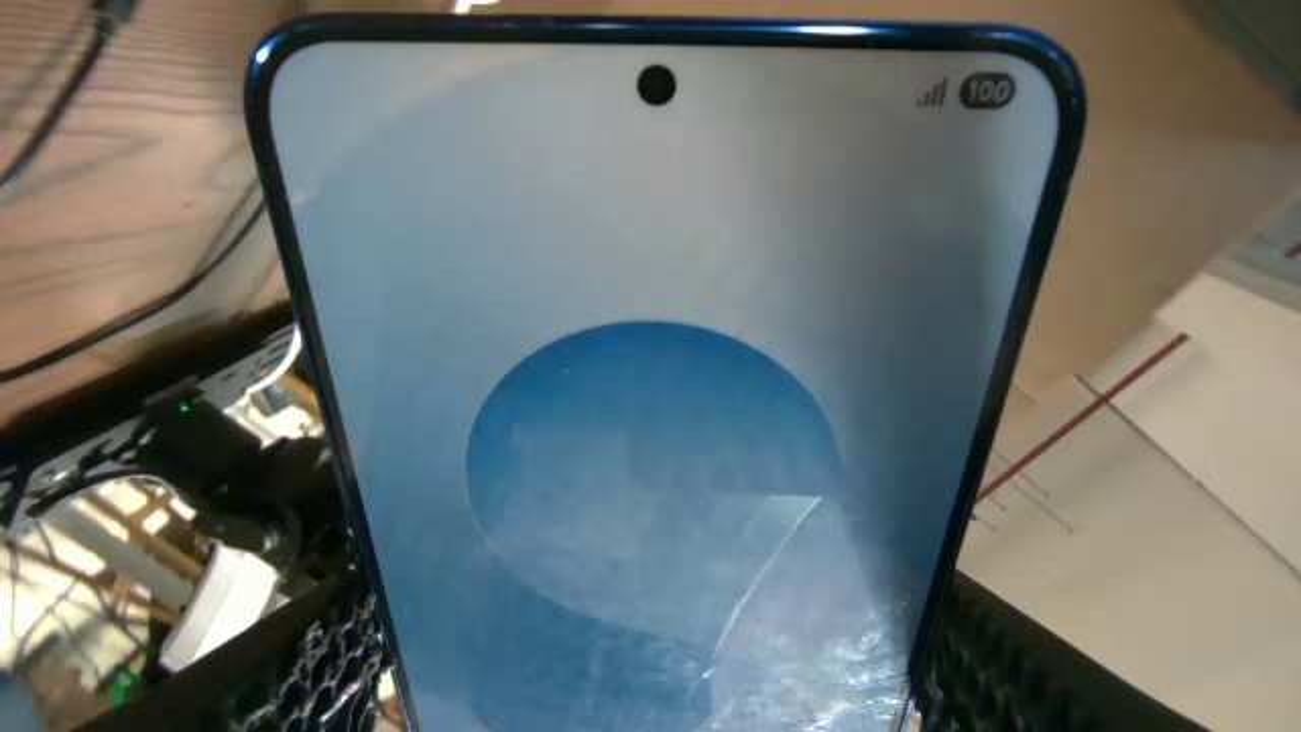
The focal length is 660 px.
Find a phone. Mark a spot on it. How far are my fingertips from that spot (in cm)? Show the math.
Where the fingertips would meet: pixel (648, 600), depth ≈ 9.5 cm
Phone: pixel (665, 236), depth ≈ 6.7 cm
Forward = object depth − fingertip depth = 6.7 − 9.5 = -2.8 cm
Right of the fingertips ≈ 0.2 cm
Down from the fingertips ≈ -4.7 cm
Total distance = √(forward² + right² + down²) = √((-2.8)² + 0.2² + (-4.7)²) = 5.5 cm
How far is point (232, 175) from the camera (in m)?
0.402
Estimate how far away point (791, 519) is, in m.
0.080
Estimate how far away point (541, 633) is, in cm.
9.0
